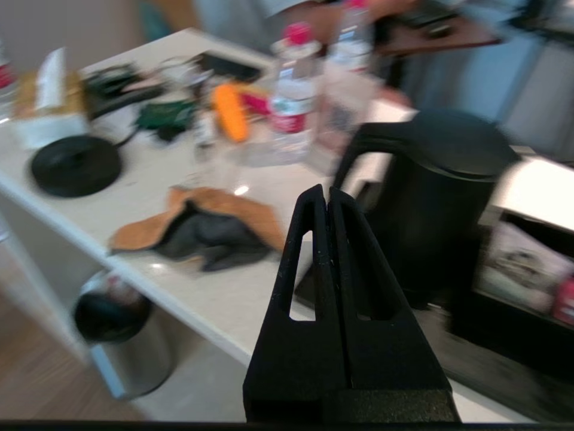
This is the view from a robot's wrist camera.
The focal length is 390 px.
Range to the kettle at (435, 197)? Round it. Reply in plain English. The kettle at (435, 197) has a depth from the camera of 15 in.
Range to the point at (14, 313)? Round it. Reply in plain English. The point at (14, 313) has a depth from the camera of 57 in.
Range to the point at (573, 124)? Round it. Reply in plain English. The point at (573, 124) has a depth from the camera of 65 in.
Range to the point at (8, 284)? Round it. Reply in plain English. The point at (8, 284) has a depth from the camera of 61 in.
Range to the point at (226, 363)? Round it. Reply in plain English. The point at (226, 363) has a depth from the camera of 51 in.
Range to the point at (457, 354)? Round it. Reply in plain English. The point at (457, 354) has a depth from the camera of 16 in.
